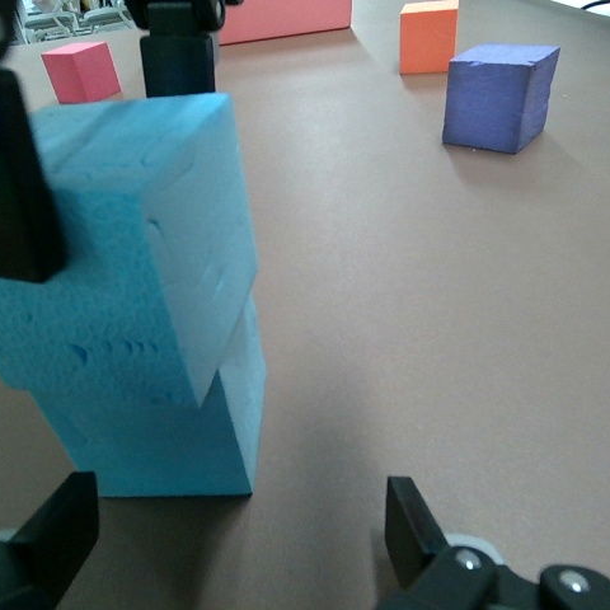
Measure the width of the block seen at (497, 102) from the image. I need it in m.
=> ~0.079 m
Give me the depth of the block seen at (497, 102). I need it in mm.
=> ~354 mm
